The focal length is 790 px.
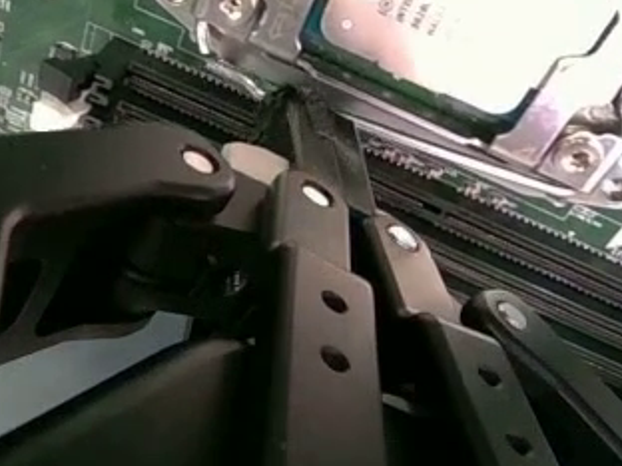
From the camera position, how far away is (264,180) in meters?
0.125

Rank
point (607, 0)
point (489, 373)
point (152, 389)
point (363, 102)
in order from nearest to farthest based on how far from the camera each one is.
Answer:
point (152, 389) < point (489, 373) < point (607, 0) < point (363, 102)

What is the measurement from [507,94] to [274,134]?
0.139 feet

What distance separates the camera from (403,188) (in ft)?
0.544

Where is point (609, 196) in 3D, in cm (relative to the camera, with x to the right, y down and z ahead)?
(5.9, -0.7, 16.0)

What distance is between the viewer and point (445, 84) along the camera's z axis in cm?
14.3

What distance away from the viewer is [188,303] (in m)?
0.114

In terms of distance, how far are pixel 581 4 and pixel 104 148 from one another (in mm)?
82

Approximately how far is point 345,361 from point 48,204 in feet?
0.125

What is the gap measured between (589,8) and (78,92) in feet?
0.307

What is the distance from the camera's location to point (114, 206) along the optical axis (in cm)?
9.8

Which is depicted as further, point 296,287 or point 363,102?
point 363,102

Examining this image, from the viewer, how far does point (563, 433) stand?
111 mm

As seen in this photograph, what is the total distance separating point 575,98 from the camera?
0.142 metres

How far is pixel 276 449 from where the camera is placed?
7.2 cm

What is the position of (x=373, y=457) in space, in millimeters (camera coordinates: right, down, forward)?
(6, 21, 77)

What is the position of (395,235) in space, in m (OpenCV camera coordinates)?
(0.013, 0.000, 0.129)

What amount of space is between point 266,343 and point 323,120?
0.067 meters

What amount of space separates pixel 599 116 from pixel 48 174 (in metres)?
0.099

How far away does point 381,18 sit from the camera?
0.138 metres

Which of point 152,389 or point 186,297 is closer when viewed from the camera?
point 152,389

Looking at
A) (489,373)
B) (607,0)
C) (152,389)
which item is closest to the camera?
(152,389)
